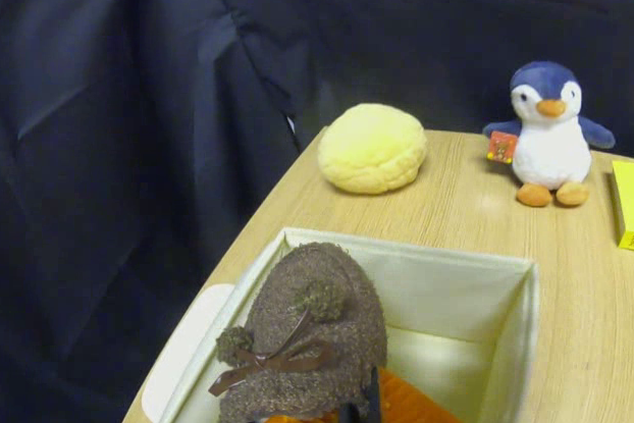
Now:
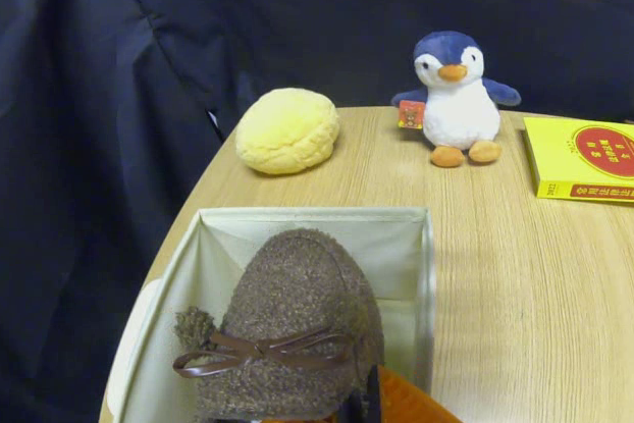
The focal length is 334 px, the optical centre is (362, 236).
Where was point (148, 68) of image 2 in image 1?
[229, 67]
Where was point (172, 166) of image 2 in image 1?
[245, 168]
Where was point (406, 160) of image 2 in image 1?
[491, 194]
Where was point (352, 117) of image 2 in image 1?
[437, 142]
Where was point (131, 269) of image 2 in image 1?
[192, 269]
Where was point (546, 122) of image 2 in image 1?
out of view
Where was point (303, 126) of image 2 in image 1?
[391, 148]
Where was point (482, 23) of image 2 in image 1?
[574, 54]
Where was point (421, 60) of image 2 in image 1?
[519, 91]
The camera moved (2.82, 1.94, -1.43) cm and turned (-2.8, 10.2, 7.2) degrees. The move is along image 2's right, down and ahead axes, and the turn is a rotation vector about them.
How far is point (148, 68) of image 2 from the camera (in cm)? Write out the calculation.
Match in image 1: (229, 67)
Lens distortion: too large to triangulate
Depth by eye ≈ 59.5 cm
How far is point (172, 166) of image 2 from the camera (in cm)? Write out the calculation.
Match in image 1: (245, 168)
Lens distortion: too large to triangulate
Depth by eye ≈ 80.1 cm
